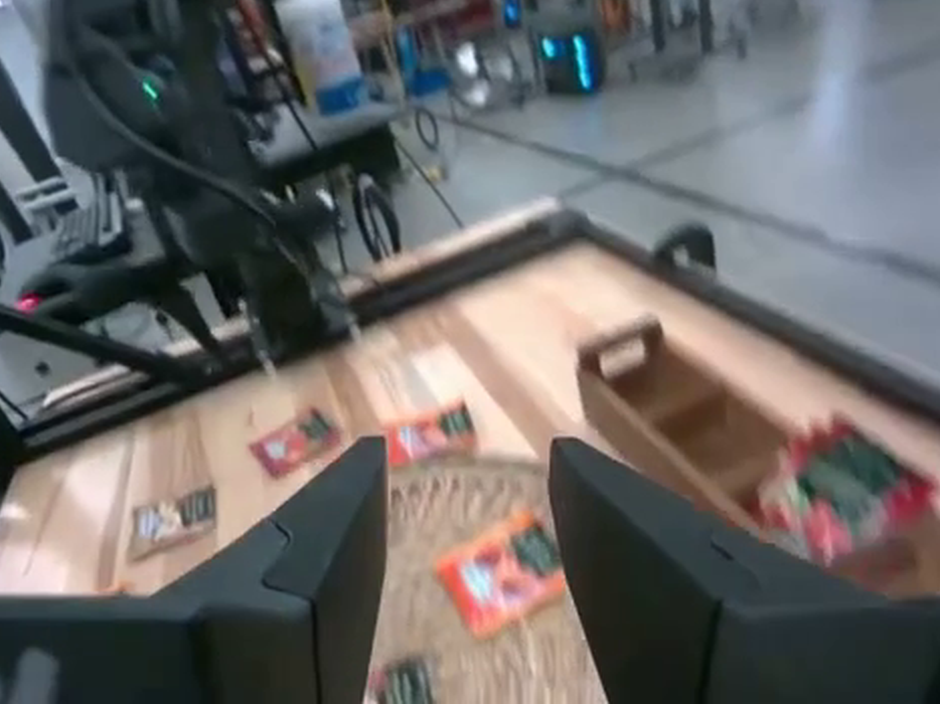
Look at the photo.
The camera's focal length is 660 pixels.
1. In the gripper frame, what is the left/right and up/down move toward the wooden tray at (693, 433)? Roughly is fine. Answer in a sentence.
The in-plane displacement from the gripper axis to the wooden tray at (693, 433) amounts to 19 centimeters to the right and 16 centimeters down.
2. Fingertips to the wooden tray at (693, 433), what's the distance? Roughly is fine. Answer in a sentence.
The distance from the fingertips to the wooden tray at (693, 433) is 40 centimeters.
